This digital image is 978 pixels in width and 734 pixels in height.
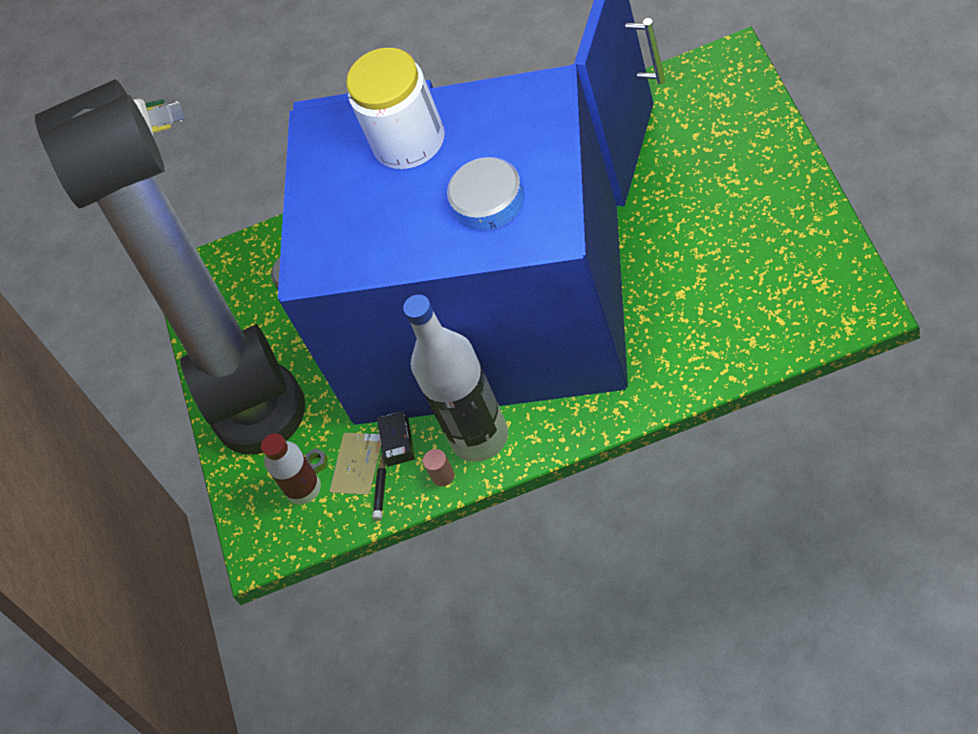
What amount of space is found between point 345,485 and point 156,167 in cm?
48.9

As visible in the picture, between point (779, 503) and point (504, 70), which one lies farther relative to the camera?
point (504, 70)

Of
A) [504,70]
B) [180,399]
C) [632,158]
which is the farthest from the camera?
[504,70]

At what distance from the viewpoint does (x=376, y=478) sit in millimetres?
2209

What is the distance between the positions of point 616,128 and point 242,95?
1443 millimetres

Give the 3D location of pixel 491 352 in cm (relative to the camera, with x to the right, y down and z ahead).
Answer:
(0.3, -1.8, 212.5)

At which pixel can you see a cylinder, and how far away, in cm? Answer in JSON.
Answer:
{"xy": [438, 467], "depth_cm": 215.5}

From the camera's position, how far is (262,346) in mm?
2189

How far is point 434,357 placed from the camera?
6.634ft

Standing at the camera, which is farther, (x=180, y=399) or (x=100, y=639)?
(x=180, y=399)

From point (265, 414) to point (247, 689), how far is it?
748 millimetres

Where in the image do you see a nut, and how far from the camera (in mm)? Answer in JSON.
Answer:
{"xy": [315, 455], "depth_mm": 2252}

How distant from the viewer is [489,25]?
3.472 meters

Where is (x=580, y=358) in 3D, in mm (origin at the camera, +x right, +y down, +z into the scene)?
(111, -10, 2140)

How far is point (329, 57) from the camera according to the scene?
3526 mm

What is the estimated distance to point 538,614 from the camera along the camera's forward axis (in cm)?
279.2

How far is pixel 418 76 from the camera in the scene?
2.011 metres

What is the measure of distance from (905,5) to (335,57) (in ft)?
3.645

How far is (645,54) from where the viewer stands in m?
3.340
